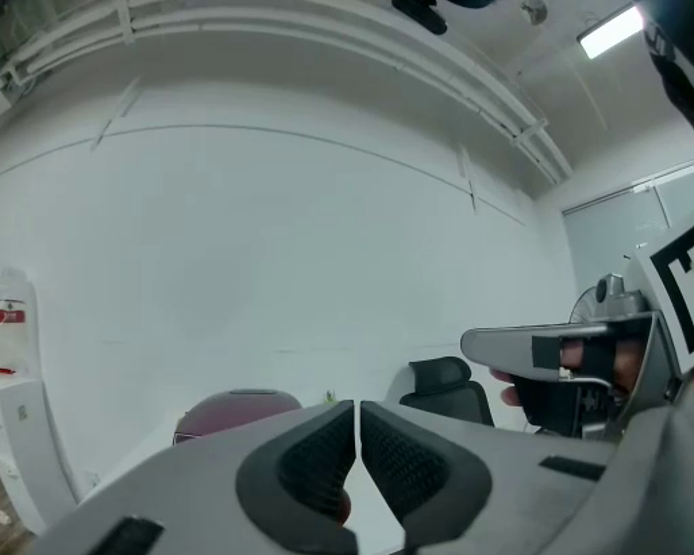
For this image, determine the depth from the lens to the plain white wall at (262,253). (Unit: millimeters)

about 833 millimeters

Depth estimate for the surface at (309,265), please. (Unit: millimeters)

about 887 millimeters

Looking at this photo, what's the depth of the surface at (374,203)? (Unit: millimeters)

about 1075 millimeters

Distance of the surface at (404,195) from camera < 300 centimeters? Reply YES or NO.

YES

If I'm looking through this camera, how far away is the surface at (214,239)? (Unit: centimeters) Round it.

about 78 centimeters

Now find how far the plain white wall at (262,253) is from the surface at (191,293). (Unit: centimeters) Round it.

about 33 centimeters

